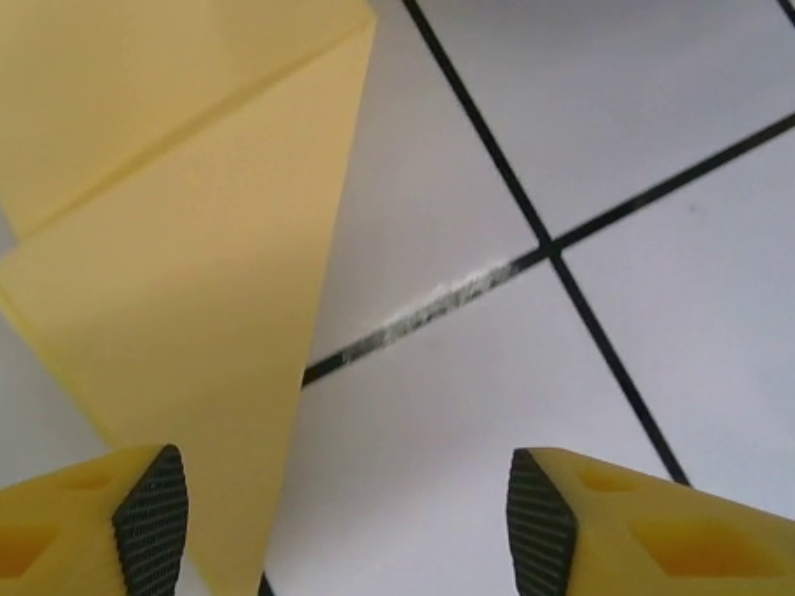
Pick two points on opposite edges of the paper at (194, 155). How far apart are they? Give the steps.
Physical size ≈ 8.6 cm
Opposite edges: (16, 229), (360, 87)
Size in the image = √((360 − 16)² + (229 − 87)²) = 372 px
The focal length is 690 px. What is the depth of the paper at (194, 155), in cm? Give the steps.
Depth = focal length × physical size / size in the image = 690 × 8.6 / 372 = 16.0 cm
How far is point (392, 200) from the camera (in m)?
0.176
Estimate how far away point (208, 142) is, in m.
0.158
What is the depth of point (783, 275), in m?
0.181
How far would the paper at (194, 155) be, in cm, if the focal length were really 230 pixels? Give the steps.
Depth = focal length × physical size / size in the image = 230 × 8.6 / 372 = 5.3 cm
